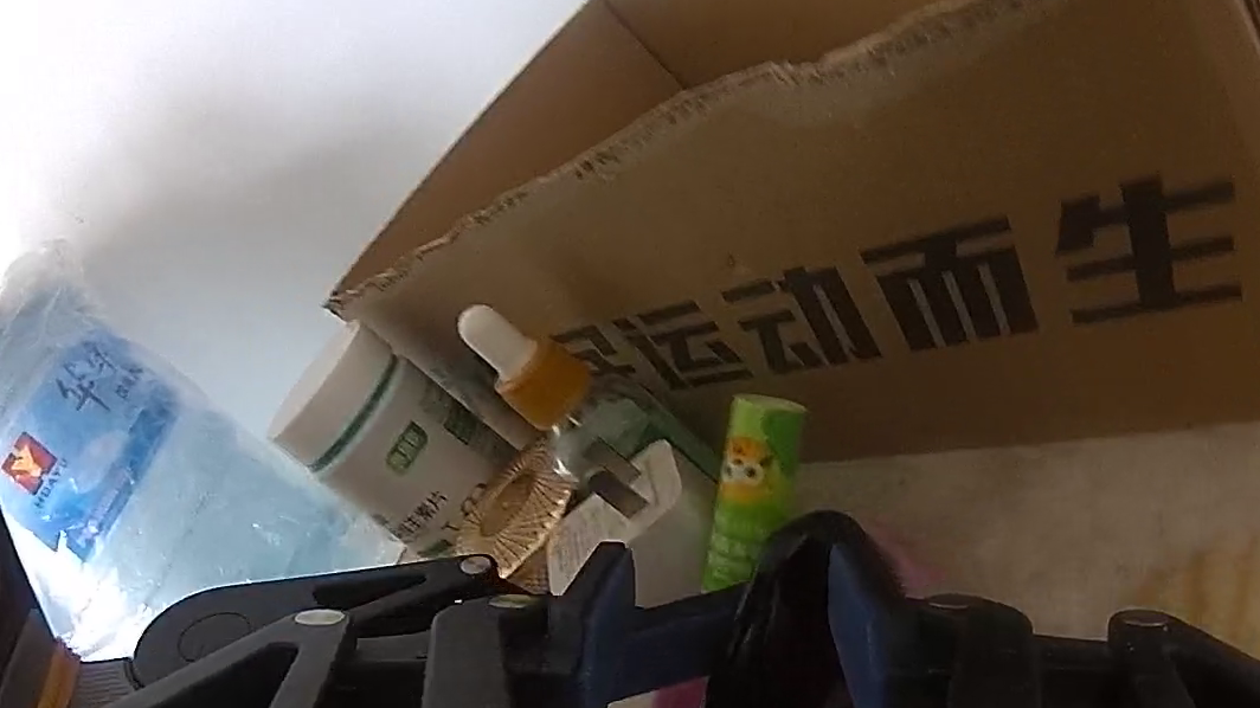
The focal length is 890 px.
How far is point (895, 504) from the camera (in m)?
0.21
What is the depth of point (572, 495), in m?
0.23
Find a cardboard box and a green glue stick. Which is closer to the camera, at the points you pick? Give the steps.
Cardboard box: at (965, 134), depth ~ 12.9 cm
Green glue stick: at (762, 429), depth ~ 17.6 cm
Depths: 12.9 < 17.6
Closer: cardboard box
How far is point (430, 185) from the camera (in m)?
0.34
